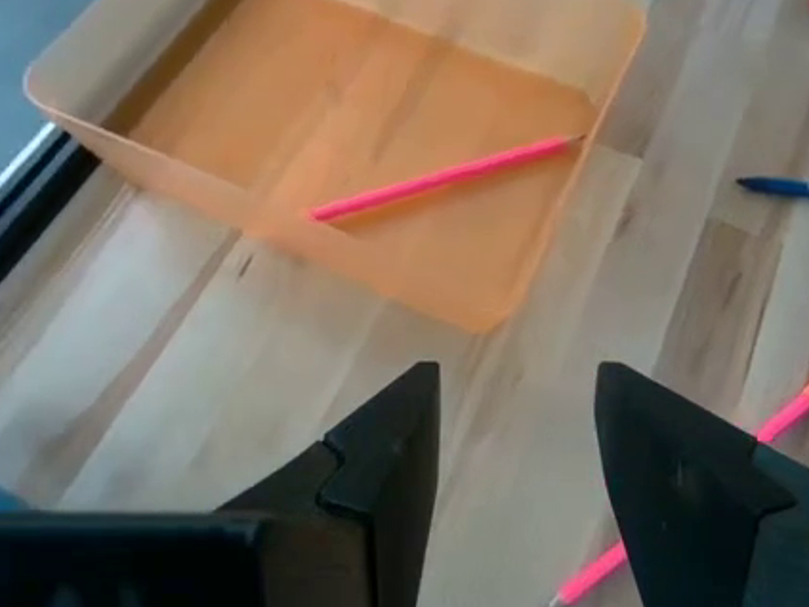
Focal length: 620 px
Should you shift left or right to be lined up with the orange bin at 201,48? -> Left
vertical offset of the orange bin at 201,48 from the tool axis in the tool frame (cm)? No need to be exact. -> Up by 6 centimetres
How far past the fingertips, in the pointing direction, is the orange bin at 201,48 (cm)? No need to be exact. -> About 31 centimetres
